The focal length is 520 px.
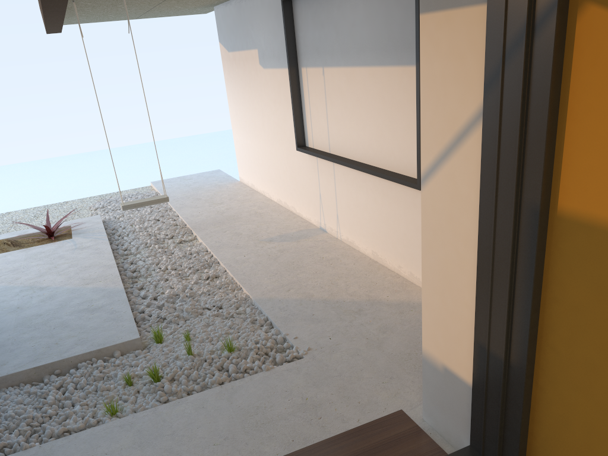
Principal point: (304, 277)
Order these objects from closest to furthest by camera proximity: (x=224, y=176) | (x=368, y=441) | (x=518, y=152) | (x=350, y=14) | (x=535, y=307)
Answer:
(x=518, y=152)
(x=535, y=307)
(x=368, y=441)
(x=350, y=14)
(x=224, y=176)

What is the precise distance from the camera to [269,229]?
17.2 ft

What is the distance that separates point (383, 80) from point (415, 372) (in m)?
1.94

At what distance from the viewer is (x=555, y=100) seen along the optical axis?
135cm

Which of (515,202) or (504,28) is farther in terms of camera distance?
(515,202)

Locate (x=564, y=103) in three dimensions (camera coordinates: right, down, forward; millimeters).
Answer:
(669, -448, 1347)

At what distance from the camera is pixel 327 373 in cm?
287

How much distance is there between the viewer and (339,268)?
13.7 ft

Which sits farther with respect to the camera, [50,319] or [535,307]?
[50,319]

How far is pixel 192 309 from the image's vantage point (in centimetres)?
378

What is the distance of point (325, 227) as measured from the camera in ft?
16.4

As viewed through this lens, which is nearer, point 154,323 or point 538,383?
point 538,383

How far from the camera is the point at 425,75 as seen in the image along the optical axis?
5.98 ft

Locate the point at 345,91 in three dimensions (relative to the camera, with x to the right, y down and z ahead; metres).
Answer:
(0.31, -1.41, 3.98)

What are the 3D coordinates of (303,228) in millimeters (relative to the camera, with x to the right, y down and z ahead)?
(-3, -487, 5180)

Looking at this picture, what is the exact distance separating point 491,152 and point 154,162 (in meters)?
12.7

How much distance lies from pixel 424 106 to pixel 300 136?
3.10 meters

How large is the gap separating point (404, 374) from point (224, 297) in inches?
65.1

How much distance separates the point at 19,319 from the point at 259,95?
3.43 m

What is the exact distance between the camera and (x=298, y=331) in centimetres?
332

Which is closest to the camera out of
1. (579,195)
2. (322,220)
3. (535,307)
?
(579,195)

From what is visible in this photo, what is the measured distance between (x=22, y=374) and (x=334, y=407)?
189cm

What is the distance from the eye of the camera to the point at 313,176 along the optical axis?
4.96 metres
